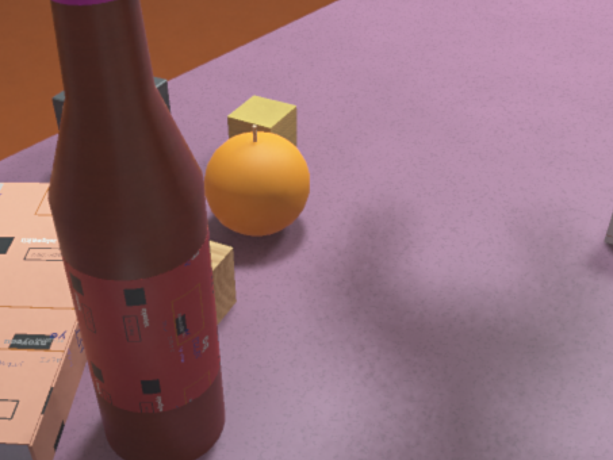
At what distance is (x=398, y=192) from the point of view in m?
0.541

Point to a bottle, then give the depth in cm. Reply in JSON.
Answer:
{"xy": [129, 210], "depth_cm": 27.4}

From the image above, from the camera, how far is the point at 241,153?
1.539 ft

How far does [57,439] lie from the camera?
1.202ft

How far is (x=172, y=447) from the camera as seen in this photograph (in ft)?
1.148

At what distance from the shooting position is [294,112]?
0.566 meters

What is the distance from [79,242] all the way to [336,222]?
25.3cm

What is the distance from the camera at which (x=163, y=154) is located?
277 millimetres

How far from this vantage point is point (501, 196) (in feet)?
1.762

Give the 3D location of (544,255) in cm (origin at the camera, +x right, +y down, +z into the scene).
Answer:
(14.0, 1.5, 48.8)

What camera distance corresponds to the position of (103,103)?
0.857 ft

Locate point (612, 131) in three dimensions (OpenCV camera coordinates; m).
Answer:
(0.219, -0.070, 0.603)
